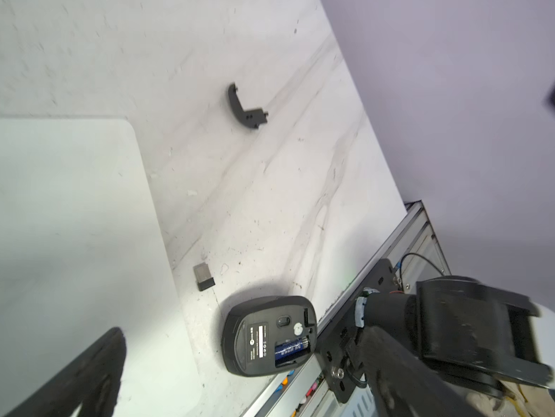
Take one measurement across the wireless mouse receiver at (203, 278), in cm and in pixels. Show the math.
True size ≈ 2.1 cm
Edges: (198, 264), (207, 288)
Size in the image = sqrt((207 - 198)^2 + (288 - 264)^2) = 26 px
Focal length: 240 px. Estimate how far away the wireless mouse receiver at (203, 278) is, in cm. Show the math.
Distance from the camera = focal length * true size / size in the image = 240 * 2.1 / 26 = 19.4 cm
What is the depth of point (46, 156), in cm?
15.9
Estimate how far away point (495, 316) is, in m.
0.21
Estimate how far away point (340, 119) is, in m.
0.40
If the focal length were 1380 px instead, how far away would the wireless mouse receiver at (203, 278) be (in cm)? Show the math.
Distance from the camera = focal length * true size / size in the image = 1380 * 2.1 / 26 = 111.5 cm
